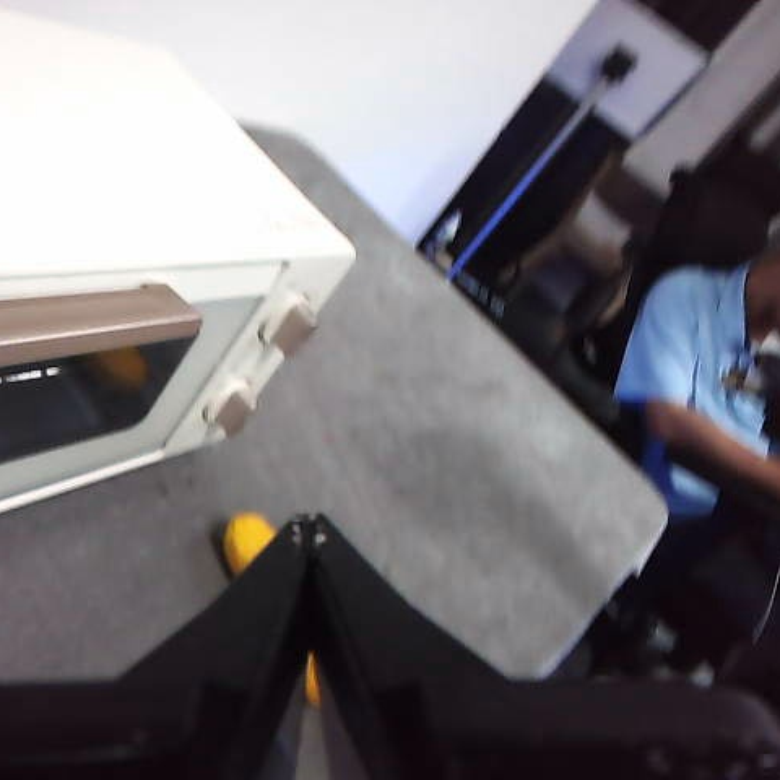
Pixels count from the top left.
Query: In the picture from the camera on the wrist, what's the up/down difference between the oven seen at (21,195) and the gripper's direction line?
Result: Up by 4.1 centimeters.
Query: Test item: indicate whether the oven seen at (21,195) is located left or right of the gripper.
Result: Left.
